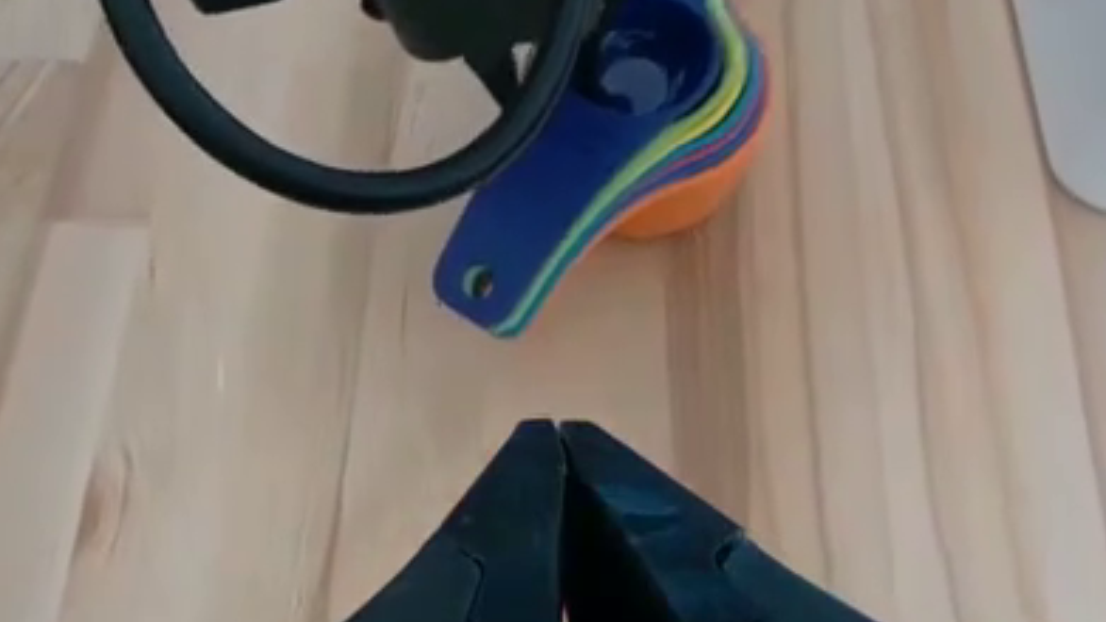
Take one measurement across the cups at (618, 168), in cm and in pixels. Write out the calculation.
Actual size ≈ 13.3 cm
Endpoints: (493, 335), (733, 17)
Size in the image = √((733 − 493)² + (335 − 17)²) = 398 px
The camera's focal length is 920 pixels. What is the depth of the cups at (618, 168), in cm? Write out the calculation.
Distance = focal length × actual size / size in the image = 920 × 13.3 / 398 = 30.7 cm
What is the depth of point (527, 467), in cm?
9.0
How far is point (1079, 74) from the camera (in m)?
0.333
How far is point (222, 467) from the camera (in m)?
0.326
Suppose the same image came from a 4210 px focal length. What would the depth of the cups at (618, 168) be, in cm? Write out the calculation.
Distance = focal length × actual size / size in the image = 4210 × 13.3 / 398 = 140.7 cm
